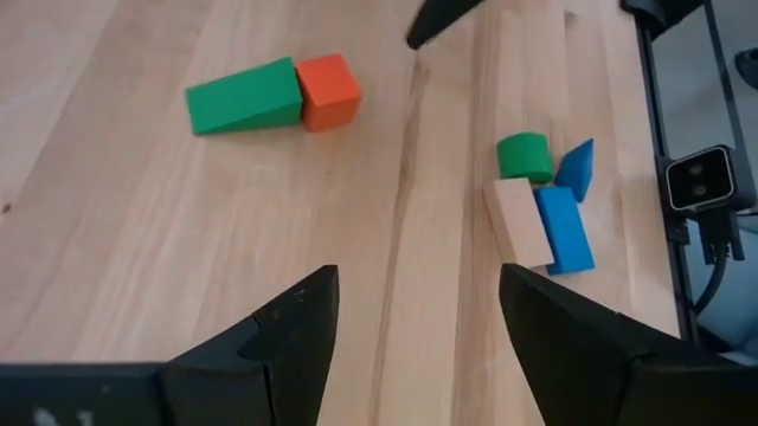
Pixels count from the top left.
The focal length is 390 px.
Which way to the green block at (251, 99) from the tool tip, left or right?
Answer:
Left
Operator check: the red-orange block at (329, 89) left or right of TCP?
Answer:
Left
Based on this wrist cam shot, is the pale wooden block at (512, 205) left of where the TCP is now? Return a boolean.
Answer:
False
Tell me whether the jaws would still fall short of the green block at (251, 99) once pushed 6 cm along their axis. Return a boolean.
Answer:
True
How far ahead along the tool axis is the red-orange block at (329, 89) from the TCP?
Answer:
About 13.4 cm
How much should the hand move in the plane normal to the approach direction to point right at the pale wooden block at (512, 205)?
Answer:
Right by 7.5 cm / down by 2.4 cm
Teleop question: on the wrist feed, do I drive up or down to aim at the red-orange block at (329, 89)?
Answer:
Up
